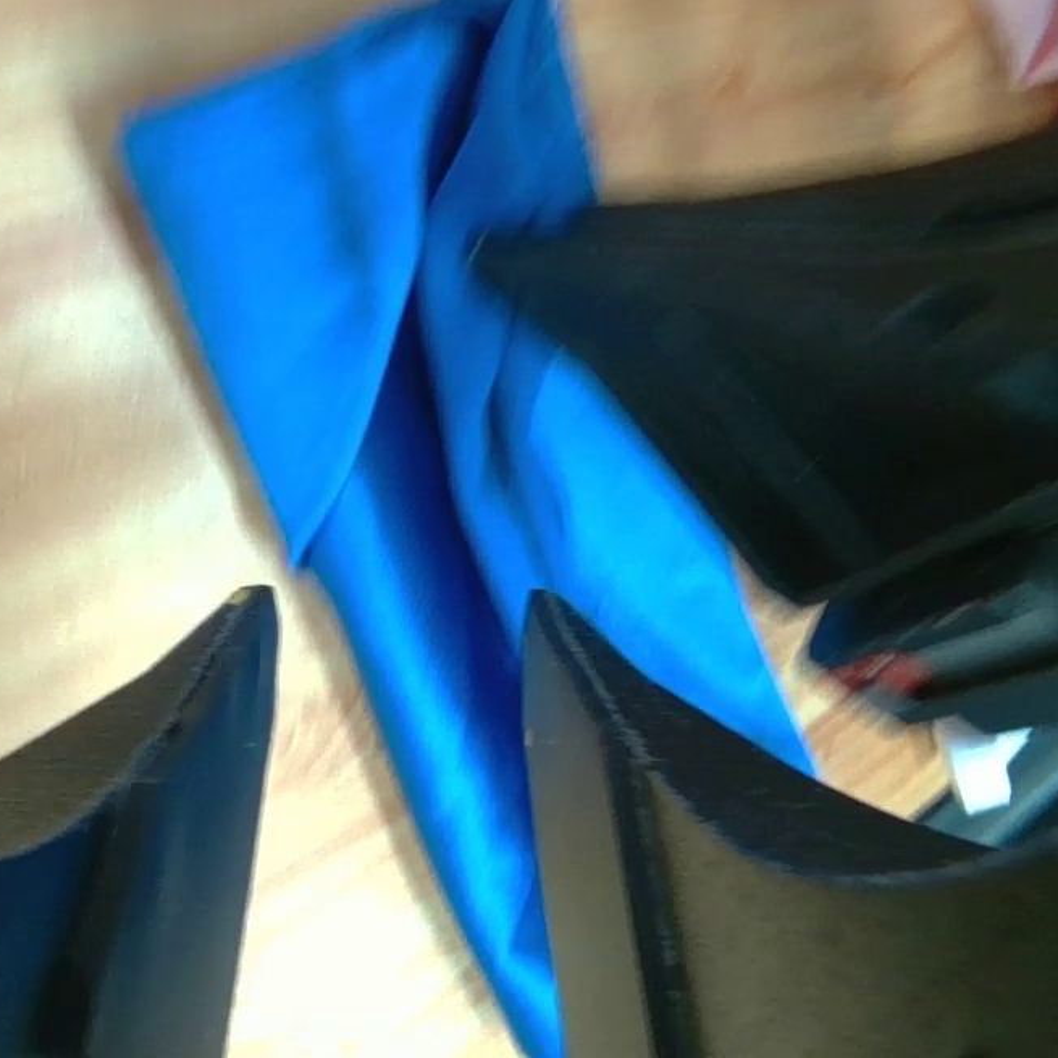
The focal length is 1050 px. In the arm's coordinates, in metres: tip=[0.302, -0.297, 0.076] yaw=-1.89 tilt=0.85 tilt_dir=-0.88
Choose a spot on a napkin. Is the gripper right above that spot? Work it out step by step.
Napkin: at (399, 380)
Spot straight below the gripper: (226, 530)
Error right in the image ≈ 0.034 m
Error up in the image ≈ 0.028 m
Image right, in the arm's axes = (cos(yaw), sin(yaw)) = (cos(-1.89), sin(-1.89)) = (-0.314, -0.949)
Image up, in the arm's axes = (-sin(yaw), cos(yaw)) = (0.949, -0.314)
Move = error right * image right + error up * image up = 0.034 * (-0.314, -0.949) + 0.028 * (0.949, -0.314) = (0.016, -0.041) m
New position = tip + move = (0.302, -0.297) + (0.016, -0.041) = (0.318, -0.338) m
Distance to move = sqrt(0.016^2 + (-0.041)^2) = 0.044 m
Lined up (within 0.02 m)? 0.044 >= 0.02, so no
